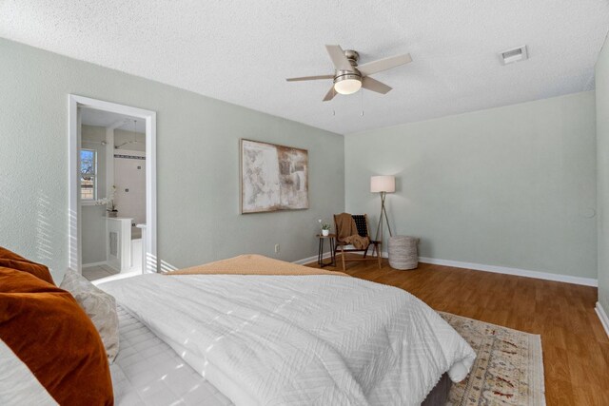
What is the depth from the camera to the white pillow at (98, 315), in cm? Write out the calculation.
Edges: (66, 270), (118, 351)
True size across the line of sight: about 39.4 cm
Size in the image = sqrt((118 - 66)^2 + (351 - 270)^2) = 96 px
Focal length: about 290 px
Depth = focal length * true size / size in the image = 290 * 39.4 / 96 = 119.0 cm
